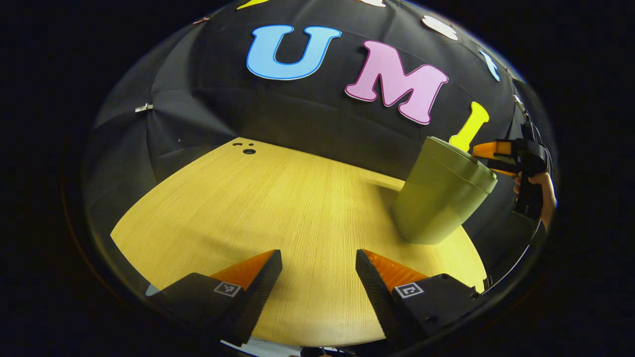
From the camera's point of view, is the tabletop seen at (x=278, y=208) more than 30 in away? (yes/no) no
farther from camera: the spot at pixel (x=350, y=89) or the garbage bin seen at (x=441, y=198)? The spot at pixel (x=350, y=89) is more distant.
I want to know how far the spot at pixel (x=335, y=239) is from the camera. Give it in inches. 13.3 in.
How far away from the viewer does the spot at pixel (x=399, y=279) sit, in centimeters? Roughly 8.4 cm.
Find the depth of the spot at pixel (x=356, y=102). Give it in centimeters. It's 48.2 cm away.
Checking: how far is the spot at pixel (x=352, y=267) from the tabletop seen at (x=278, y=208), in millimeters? I get 234 mm.
